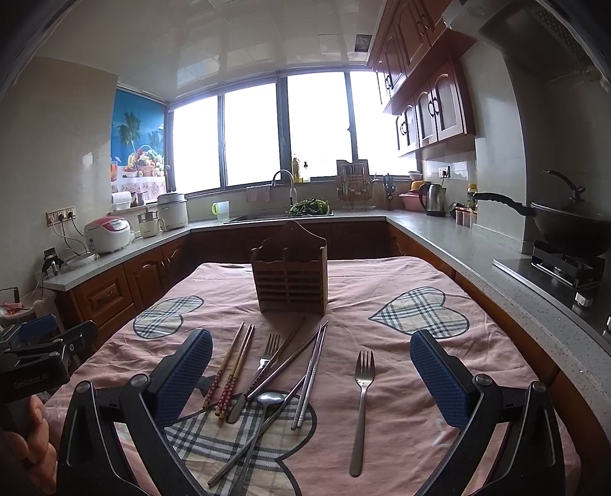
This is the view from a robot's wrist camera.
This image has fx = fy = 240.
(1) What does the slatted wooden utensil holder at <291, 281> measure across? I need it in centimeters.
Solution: 15 cm
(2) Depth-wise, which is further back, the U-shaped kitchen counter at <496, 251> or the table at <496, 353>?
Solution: the U-shaped kitchen counter
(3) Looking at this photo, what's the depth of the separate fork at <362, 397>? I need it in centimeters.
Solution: 25 cm
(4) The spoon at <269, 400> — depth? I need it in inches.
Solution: 10 in
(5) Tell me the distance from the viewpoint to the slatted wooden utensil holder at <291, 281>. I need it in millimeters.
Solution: 463 mm
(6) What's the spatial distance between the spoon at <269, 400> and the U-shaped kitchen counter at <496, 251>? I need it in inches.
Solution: 31 in
